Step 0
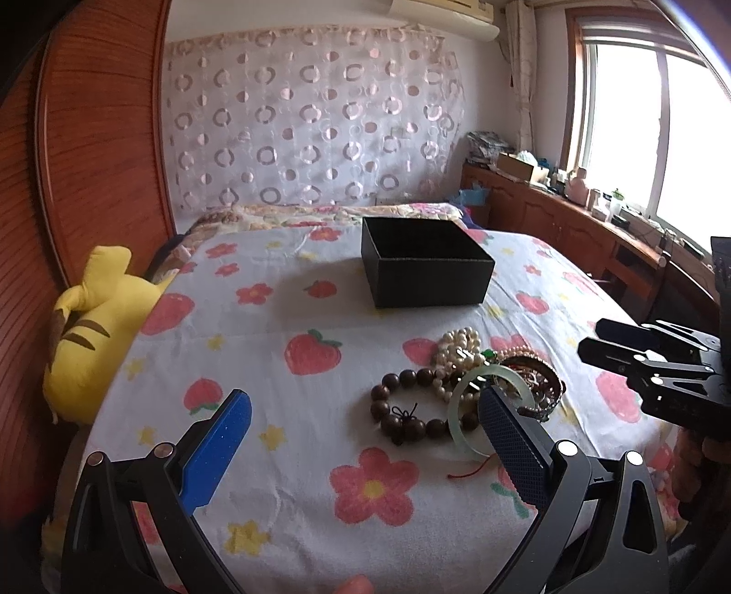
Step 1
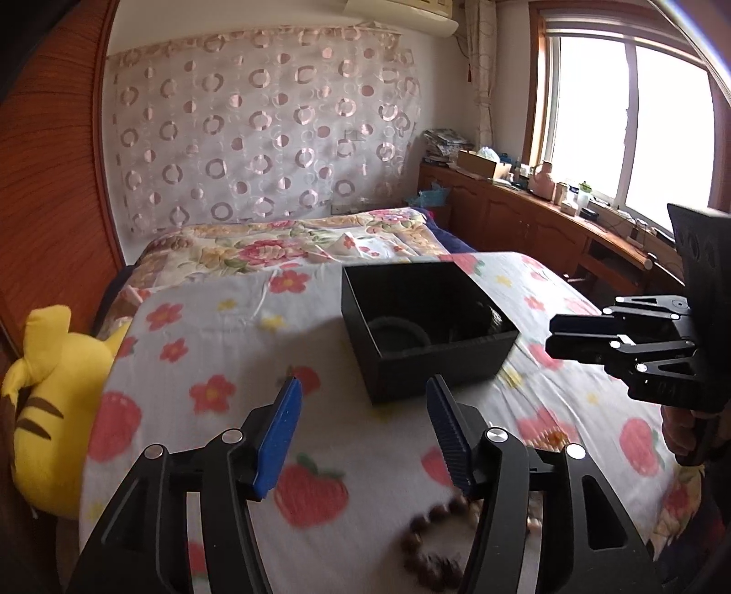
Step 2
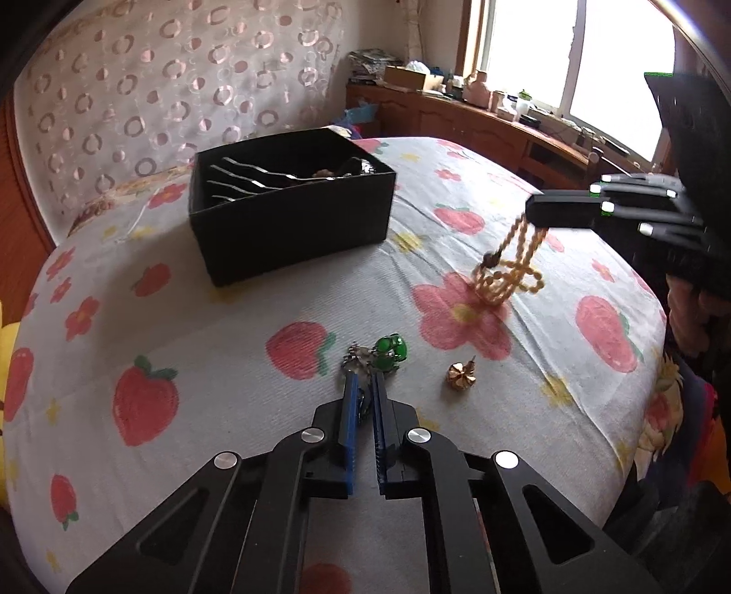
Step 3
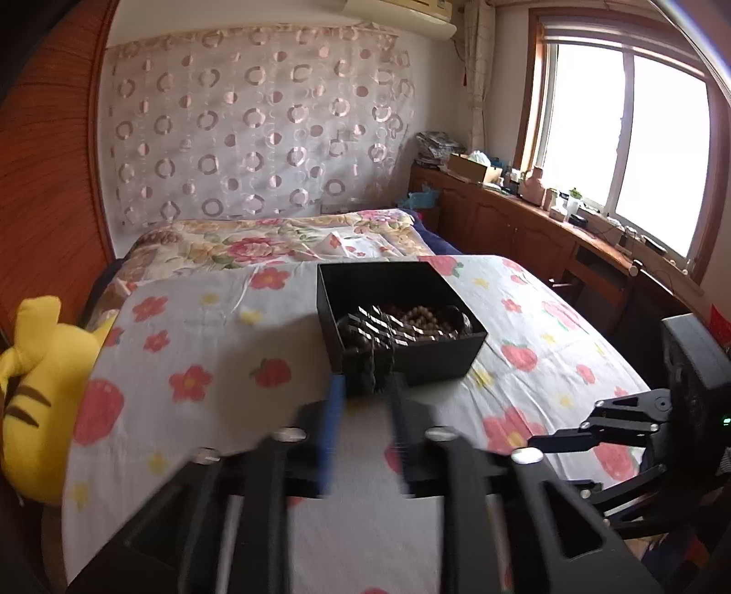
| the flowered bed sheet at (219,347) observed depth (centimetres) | 25.1 |
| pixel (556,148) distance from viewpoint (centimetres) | 138.8 |
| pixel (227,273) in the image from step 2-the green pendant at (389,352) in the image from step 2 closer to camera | green pendant at (389,352) in the image from step 2 |
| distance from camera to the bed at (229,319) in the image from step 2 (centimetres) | 15.0 |
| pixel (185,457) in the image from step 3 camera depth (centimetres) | 15.5 |
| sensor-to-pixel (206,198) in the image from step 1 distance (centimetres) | 162.7 |
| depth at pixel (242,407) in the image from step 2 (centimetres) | 11.8 |
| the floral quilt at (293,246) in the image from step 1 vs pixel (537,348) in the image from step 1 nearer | pixel (537,348) in the image from step 1 |
